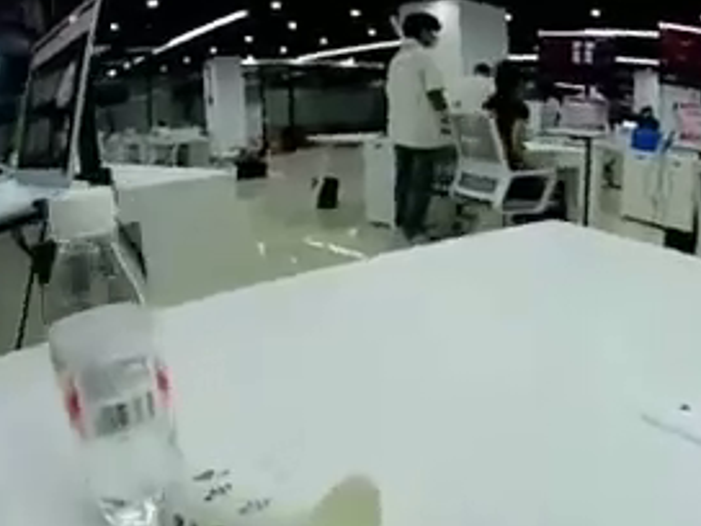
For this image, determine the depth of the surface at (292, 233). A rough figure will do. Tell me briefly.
Estimated at 4.3 meters.
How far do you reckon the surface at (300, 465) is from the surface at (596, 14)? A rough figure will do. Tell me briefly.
The distance is about 6.4 meters.
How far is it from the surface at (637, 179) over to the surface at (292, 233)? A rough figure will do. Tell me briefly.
I get 3.1 meters.
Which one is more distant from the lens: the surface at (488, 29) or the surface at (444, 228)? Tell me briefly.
The surface at (488, 29) is further.
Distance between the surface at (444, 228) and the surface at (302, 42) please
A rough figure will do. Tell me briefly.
roughly 3.1 meters
